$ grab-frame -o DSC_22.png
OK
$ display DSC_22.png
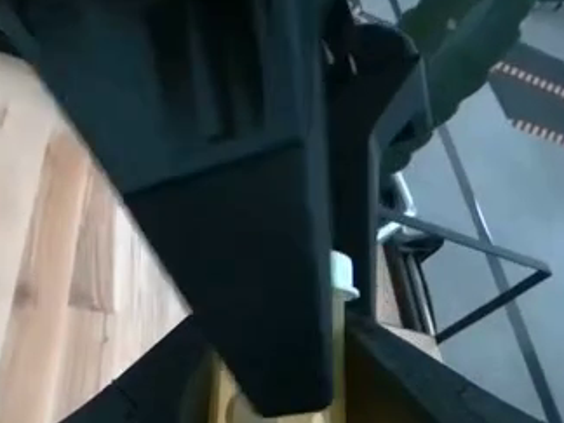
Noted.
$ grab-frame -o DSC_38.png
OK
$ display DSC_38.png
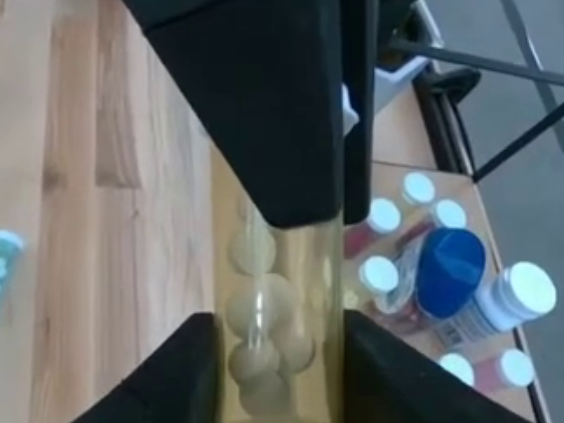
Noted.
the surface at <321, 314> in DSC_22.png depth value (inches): 3.1
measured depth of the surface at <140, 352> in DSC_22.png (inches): 18.1
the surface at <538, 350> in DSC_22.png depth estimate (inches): 87.0
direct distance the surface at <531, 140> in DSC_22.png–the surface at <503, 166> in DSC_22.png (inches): 18.5
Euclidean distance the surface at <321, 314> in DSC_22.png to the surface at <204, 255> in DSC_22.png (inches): 0.7
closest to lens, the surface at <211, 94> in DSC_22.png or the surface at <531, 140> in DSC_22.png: surface at <211, 94> in DSC_22.png
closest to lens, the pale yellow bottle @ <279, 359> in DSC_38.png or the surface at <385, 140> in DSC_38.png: pale yellow bottle @ <279, 359> in DSC_38.png
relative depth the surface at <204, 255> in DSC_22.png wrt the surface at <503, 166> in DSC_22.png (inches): -115.4
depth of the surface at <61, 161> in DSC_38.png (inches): 18.3
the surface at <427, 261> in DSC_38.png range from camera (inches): 15.7
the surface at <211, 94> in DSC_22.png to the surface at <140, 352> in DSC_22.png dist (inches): 16.4
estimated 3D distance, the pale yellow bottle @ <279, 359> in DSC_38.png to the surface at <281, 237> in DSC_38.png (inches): 0.8
